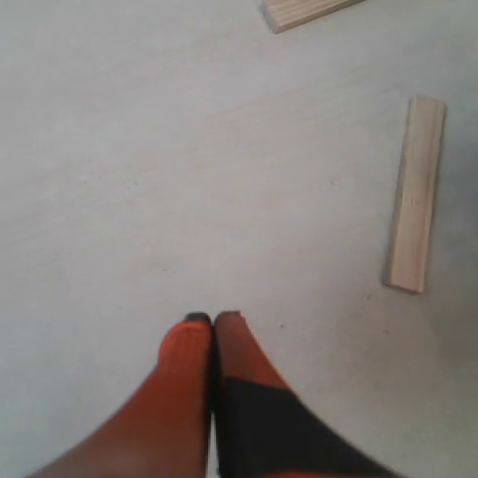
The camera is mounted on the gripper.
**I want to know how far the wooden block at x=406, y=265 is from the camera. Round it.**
around 23 cm

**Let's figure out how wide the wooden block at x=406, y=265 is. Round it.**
around 2 cm

